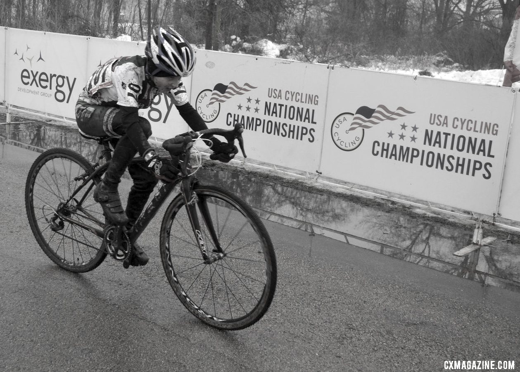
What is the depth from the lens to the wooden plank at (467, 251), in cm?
612.9
